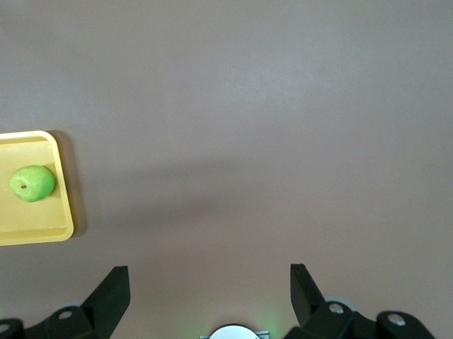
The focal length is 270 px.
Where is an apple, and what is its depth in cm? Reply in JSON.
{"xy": [32, 183], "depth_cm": 58.2}
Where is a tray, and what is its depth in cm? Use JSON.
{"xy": [35, 229], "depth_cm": 67.4}
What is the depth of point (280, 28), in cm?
57.1
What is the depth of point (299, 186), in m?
0.635
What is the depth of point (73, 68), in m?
0.598
